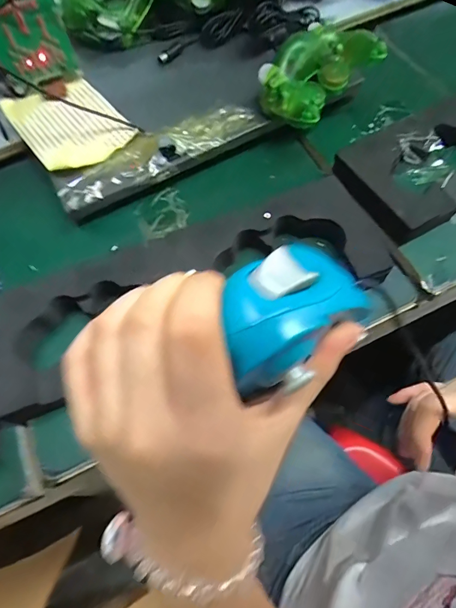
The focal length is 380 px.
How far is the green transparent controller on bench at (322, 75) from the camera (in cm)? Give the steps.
Edge pixels: (268, 116), (360, 29)
True span: about 14.9 cm
Span in the image = sqrt((360 - 268)^2 + (116 - 29)^2) = 127 px
Distance = focal length * true span / span in the image = 380 * 14.9 / 127 = 44.6 cm
